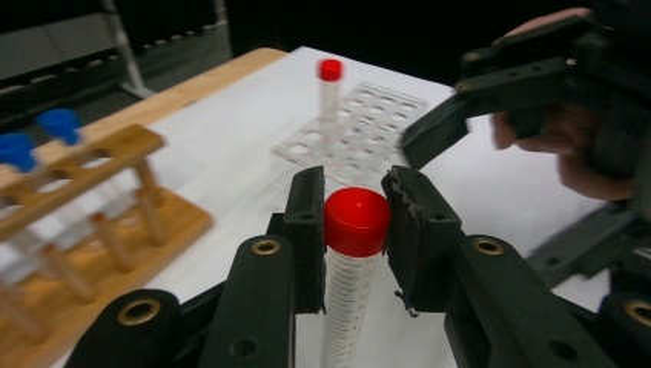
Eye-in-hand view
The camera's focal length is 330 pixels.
How much is the distance from the spot at <300, 117> to the tube at <355, 230>?
about 14.9 inches
For this image, determine the depth of the tube at <355, 230>.
about 3.3 inches
If I'm looking through this camera, how far away is the spot at <275, 92>?
about 19.4 inches
In this picture, how far from the camera is the spot at <69, 134>?
about 8.3 inches
I'd like the distance from the camera to the spot at <300, 117>.
about 17.5 inches
